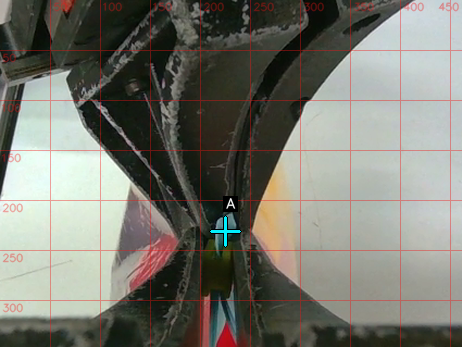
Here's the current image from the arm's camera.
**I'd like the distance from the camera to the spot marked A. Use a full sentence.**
Relative to the camera, the spot marked A sits at a depth of 13.2 cm.

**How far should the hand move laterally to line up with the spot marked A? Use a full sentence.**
The left-right offset of the spot marked A with respect to the end effector is 0.2 cm right.

